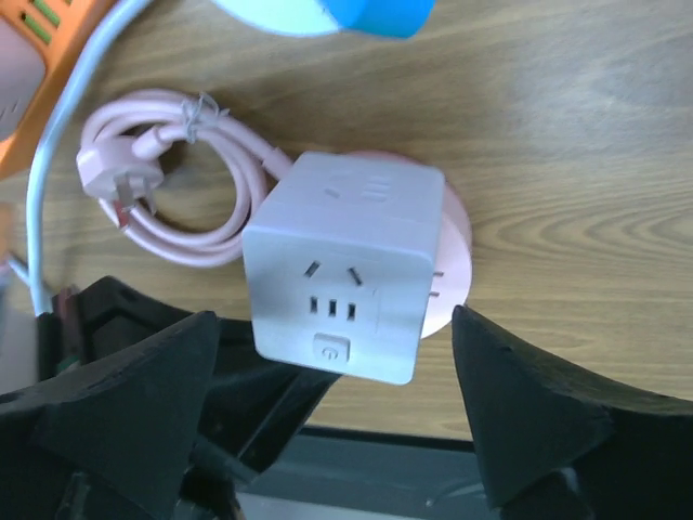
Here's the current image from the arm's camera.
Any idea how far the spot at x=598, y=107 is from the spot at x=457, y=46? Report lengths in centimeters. 6.1 cm
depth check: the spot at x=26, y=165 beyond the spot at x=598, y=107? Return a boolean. true
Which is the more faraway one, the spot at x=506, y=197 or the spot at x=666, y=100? the spot at x=506, y=197
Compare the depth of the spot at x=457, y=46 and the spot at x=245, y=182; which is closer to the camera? the spot at x=457, y=46
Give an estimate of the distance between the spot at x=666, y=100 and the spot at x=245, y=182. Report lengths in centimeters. 18.2 cm
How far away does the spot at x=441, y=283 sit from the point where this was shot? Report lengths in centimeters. 20.0 cm
